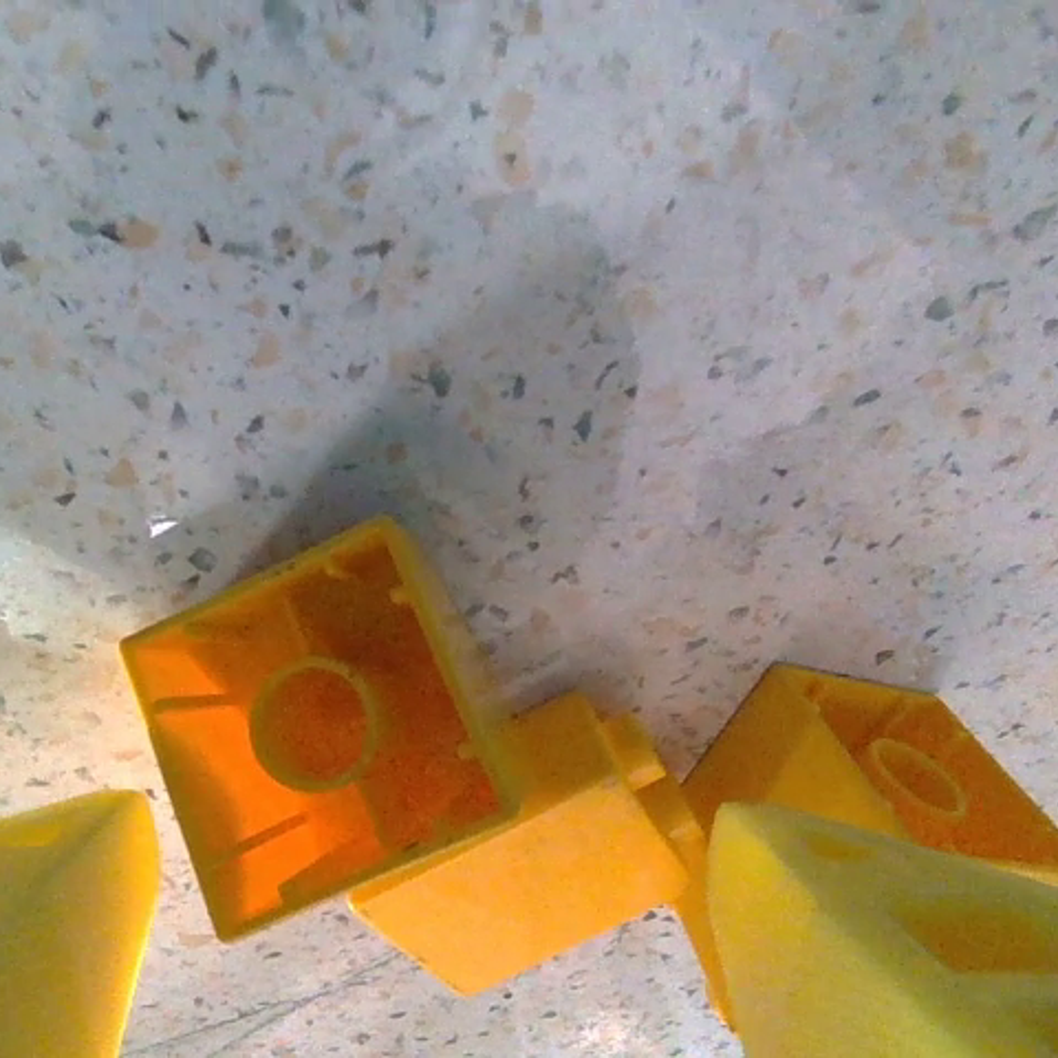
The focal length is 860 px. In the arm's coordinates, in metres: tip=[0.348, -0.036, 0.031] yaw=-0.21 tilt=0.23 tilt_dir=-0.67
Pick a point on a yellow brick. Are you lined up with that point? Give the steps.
Yellow brick: at (320, 739)
Spot straight below the gripper: (429, 841)
Offset right in the image ≈ -0.010 m
Offset up in the image ≈ 0.008 m
Image right, in the arm's axes = (cos(yaw), sin(yaw)) = (cos(-0.21), sin(-0.21)) = (0.978, -0.208)
Image up, in the arm's axes = (-sin(yaw), cos(yaw)) = (0.208, 0.978)
Move = offset right × image right + offset up × image up = -0.010 × (0.978, -0.208) + 0.008 × (0.208, 0.978) = (-0.008, 0.010) m
Target = tip + move = (0.348, -0.036) + (-0.008, 0.010) = (0.340, -0.026) m
Distance to move = √((-0.008)² + 0.010²) = 0.013 m
Lined up (within 0.02 m)? 0.013 < 0.02, so yes
